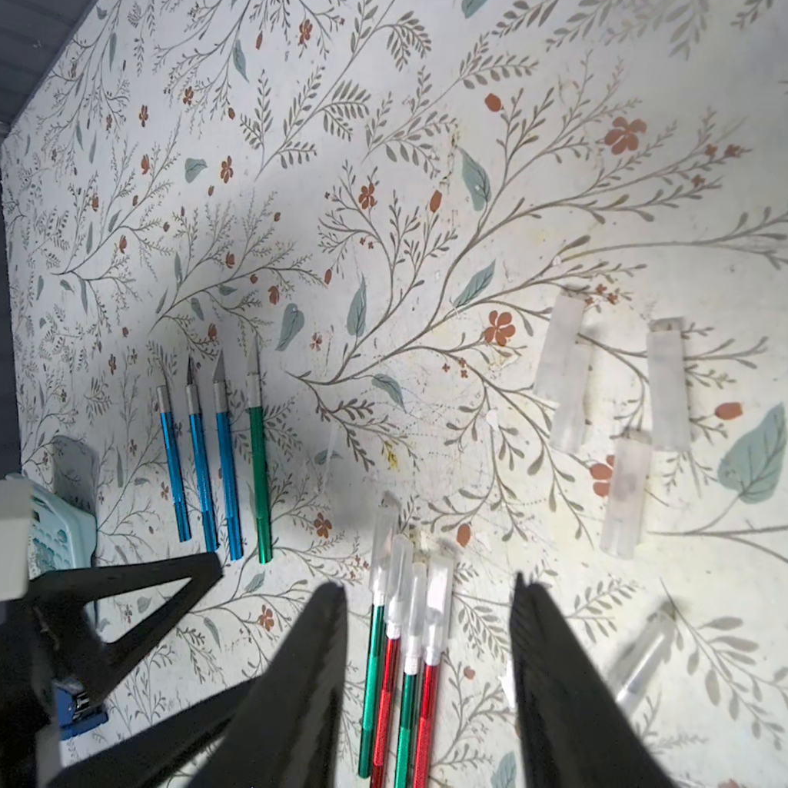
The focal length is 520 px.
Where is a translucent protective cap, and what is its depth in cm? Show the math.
Position in the image: (440, 562)
Edge pixels: (434, 665), (443, 543)
Size in pixels = √((443 - 434)² + (665 - 543)²) = 122 px
Real size ≈ 5.7 cm
Distance from the camera = focal length × real size / size in pixels = 520 × 5.7 / 122 = 24.3 cm
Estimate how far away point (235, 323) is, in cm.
36.1
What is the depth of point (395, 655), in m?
0.27
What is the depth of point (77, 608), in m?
0.24
